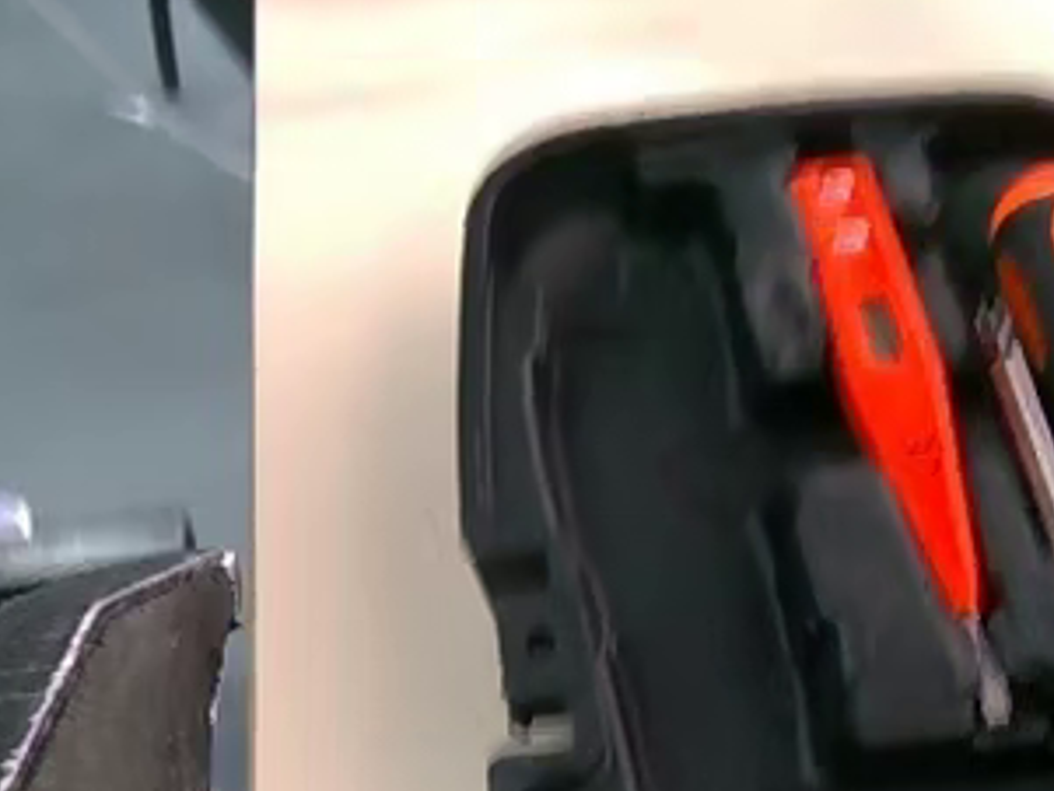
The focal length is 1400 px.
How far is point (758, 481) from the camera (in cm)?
25.4
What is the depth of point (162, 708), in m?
0.084
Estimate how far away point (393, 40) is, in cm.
34.1
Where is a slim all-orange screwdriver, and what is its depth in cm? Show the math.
Location: (887, 355)
Endpoints: (867, 450), (956, 429)
Span in the image = √((956 − 867)² + (450 − 429)²) = 91 px
Actual span ≈ 1.6 cm
Depth = focal length × actual span / span in the image = 1400 × 1.6 / 91 = 24.6 cm
